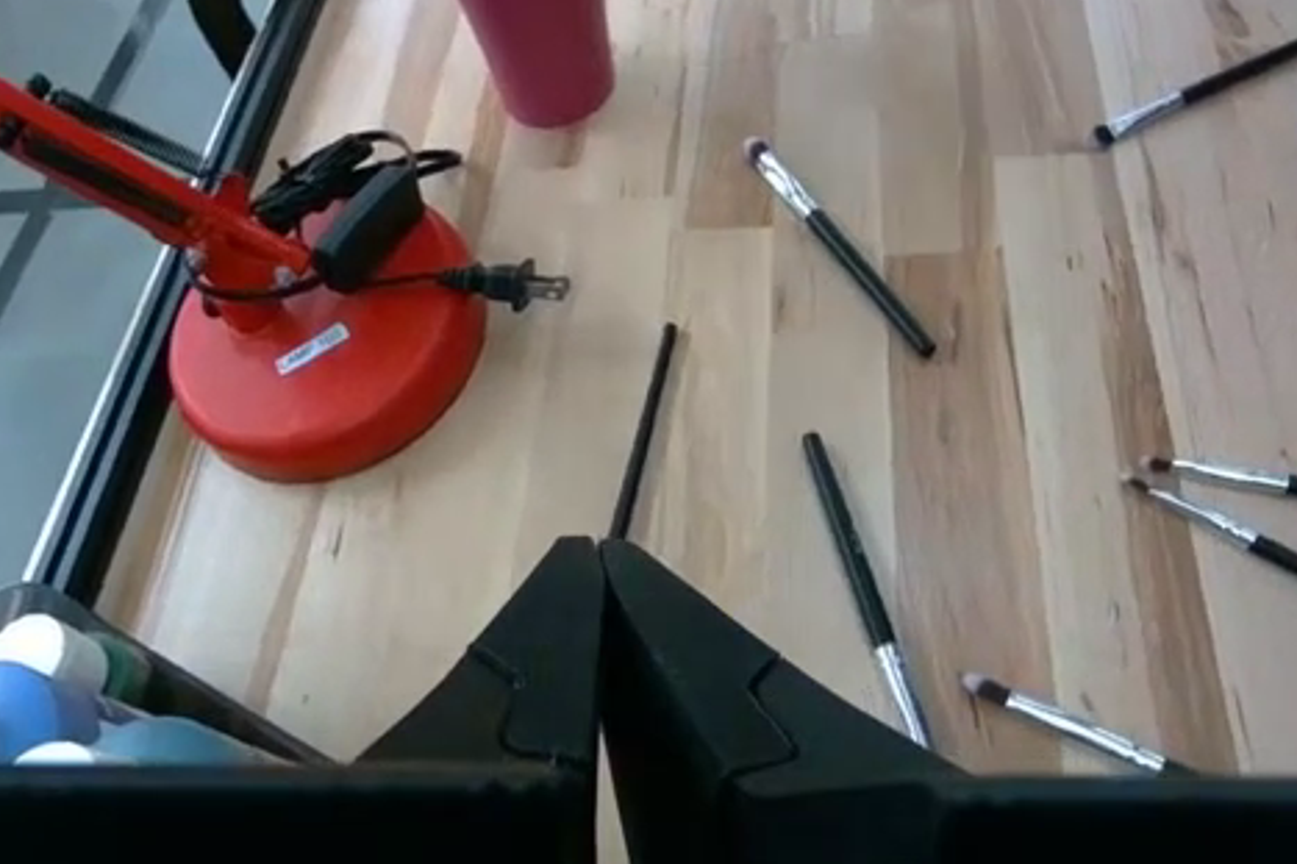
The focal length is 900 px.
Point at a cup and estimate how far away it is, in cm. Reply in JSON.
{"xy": [531, 20], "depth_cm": 40.0}
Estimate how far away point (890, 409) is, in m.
0.33
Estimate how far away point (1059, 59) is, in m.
0.39
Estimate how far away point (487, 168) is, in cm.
45.0
